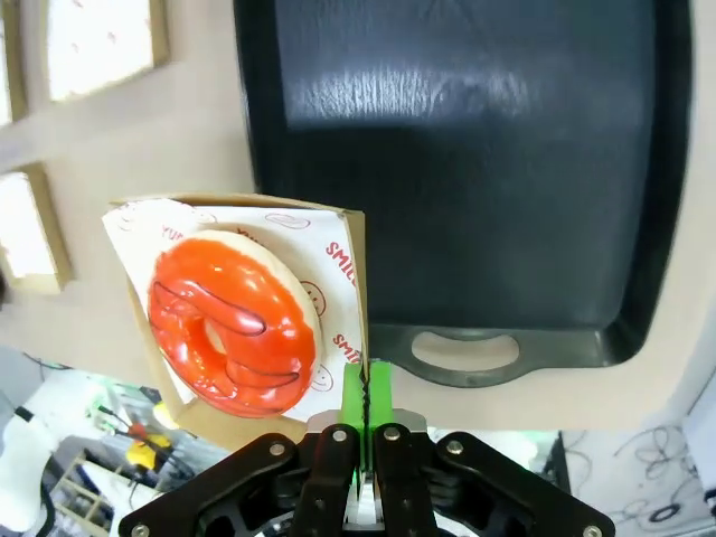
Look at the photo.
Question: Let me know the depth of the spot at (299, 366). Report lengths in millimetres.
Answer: 137 mm

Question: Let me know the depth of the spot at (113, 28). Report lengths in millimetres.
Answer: 241 mm

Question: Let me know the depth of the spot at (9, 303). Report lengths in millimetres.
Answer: 458 mm

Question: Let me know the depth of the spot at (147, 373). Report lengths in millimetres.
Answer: 432 mm

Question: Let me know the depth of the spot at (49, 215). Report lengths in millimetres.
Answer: 338 mm

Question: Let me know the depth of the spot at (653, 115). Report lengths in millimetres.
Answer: 200 mm

